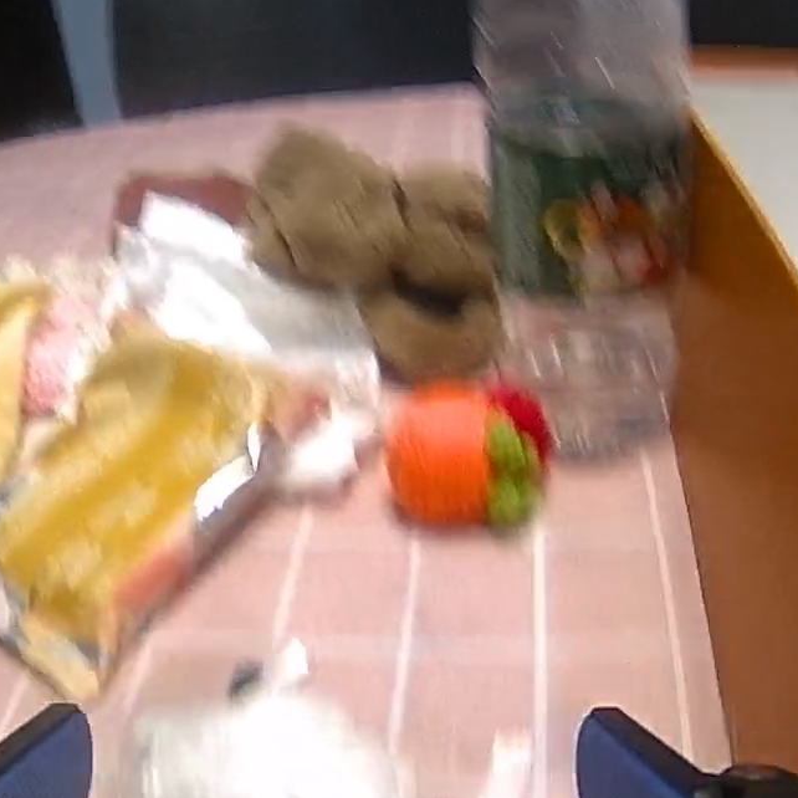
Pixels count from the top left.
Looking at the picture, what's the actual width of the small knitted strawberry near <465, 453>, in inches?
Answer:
2.0
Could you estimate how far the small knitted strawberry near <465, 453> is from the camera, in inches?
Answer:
10.9
